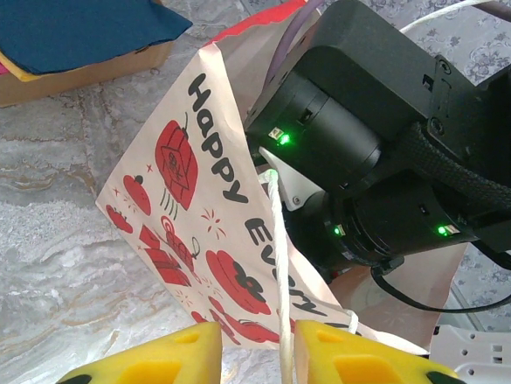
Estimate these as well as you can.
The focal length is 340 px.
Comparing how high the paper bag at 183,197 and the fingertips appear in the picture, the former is higher.
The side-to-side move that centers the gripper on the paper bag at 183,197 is 4.7 centimetres to the left.
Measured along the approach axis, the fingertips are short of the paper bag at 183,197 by 13.8 centimetres.
